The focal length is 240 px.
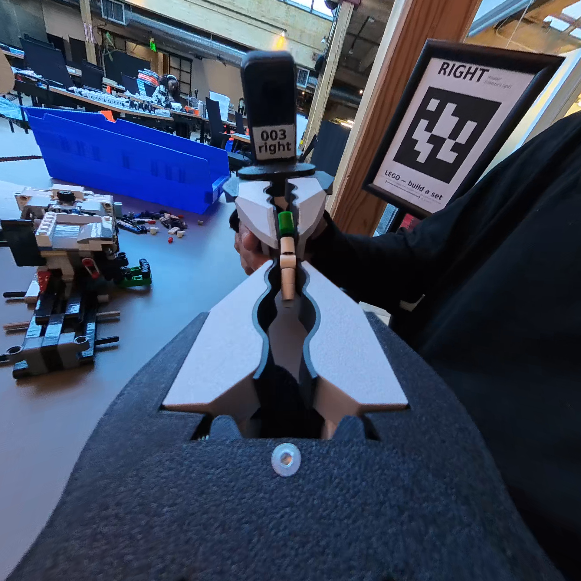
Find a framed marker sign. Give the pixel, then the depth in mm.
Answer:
(452,126), 518 mm

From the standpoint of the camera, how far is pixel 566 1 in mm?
2450

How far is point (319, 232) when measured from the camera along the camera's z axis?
0.280 m

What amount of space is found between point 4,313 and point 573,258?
461 mm

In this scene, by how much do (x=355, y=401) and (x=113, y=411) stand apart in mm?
62

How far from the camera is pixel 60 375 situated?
16.8 centimetres

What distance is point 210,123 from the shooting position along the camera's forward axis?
2894mm

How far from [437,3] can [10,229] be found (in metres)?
0.938

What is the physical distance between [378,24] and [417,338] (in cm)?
652.5

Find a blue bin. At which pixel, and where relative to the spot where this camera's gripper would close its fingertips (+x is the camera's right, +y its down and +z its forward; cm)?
[126, 160], offset (-28.4, -21.0, 26.8)

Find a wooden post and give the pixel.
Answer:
(389, 110)

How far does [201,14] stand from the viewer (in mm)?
4928

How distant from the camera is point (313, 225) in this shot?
14.7cm

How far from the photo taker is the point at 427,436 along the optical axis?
5.7 cm

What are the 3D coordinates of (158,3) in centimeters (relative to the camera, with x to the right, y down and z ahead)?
(-262.2, -569.8, 483.9)

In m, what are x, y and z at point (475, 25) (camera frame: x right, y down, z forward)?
(1.996, -2.861, 2.630)

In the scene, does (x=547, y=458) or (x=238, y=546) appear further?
(x=547, y=458)

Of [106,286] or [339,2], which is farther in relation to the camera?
[339,2]

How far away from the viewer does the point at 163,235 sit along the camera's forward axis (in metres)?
0.372

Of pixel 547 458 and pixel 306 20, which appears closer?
pixel 547 458

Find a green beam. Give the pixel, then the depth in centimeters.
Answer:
(286, 223), 13.2 centimeters

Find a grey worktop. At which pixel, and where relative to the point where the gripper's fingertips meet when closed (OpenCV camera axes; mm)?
(176, 301), offset (-122, 27, 108)
